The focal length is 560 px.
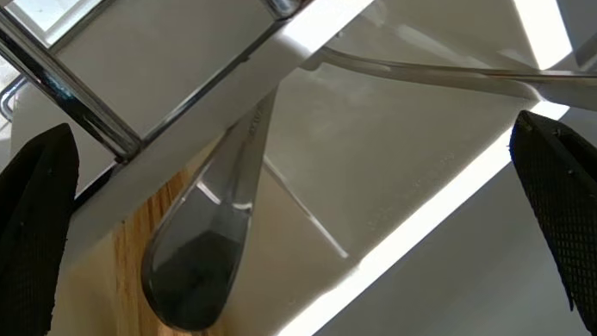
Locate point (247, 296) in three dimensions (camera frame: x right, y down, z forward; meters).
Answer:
(-0.016, 0.038, 0.165)

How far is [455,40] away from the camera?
0.568ft

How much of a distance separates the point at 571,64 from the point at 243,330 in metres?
0.12

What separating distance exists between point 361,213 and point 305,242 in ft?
0.06

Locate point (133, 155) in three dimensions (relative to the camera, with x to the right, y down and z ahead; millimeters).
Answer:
(-36, -3, 118)

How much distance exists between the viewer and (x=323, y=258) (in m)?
0.16

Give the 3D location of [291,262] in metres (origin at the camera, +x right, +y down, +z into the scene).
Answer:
(-0.003, 0.028, 0.166)

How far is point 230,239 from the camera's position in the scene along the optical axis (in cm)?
11.1

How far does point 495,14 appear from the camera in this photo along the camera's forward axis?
147 millimetres

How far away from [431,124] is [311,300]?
0.06m

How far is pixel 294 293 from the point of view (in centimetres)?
16.0

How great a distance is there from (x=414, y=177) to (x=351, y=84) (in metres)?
0.05

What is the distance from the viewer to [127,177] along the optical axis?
4.58 inches

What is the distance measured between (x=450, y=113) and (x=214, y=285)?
9.7cm

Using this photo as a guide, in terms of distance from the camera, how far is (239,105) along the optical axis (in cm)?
11.9

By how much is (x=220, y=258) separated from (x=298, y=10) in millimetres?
54

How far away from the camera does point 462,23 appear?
163mm

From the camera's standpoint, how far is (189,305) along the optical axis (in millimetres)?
105
